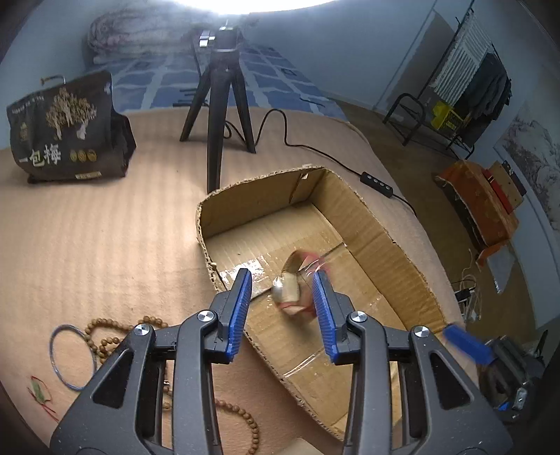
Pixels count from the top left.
How much distance separates the camera from the spot at x=315, y=392? Tell me briefly.
Around 15.1 cm.
what is distance between the tripod at pixel x=217, y=123 and the red-strapped watch at pixel x=292, y=292
Tell me briefly.
Looks like 19.3 cm.
How far does the spot at x=403, y=84 lie from the point of view of this shot? Tell me briefly.
That's 150.7 cm.
How far does the camera sit from the open cardboard box at pixel x=266, y=182? Tell me briefly.
21.4 cm.
Which is nearer to the camera, would you say: the red-strapped watch at pixel x=292, y=292 or the spot at x=152, y=80? Tell me briefly.
The red-strapped watch at pixel x=292, y=292 is closer to the camera.
Of the tripod at pixel x=217, y=123 and the spot at x=421, y=227, which lies nearer to the camera? Tell me briefly.
The closer one is the tripod at pixel x=217, y=123.
Is the spot at x=364, y=235 further away from the camera than the spot at x=110, y=314? Return a boolean.
true
